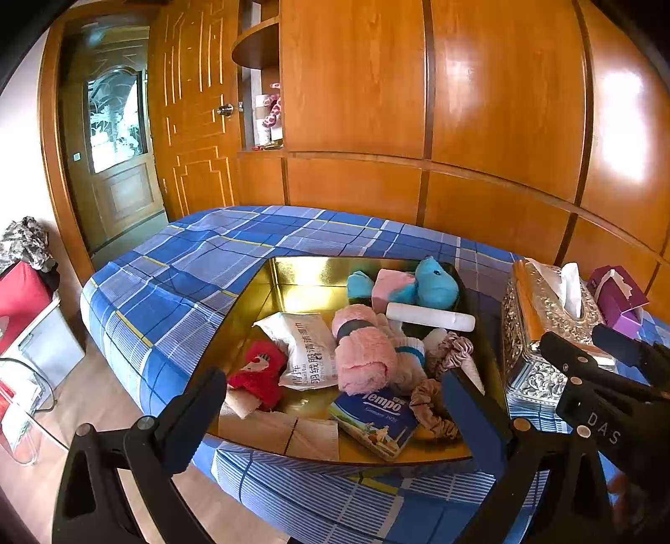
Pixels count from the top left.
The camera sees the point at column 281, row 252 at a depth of 491 millimetres.
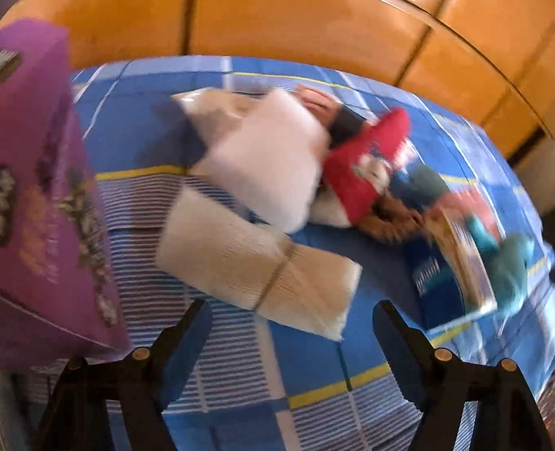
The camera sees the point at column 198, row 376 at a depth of 106 millimetres.
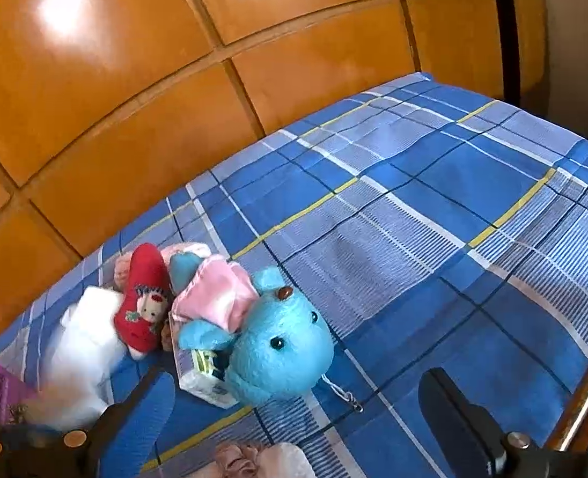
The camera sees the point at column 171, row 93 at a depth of 447 millimetres.
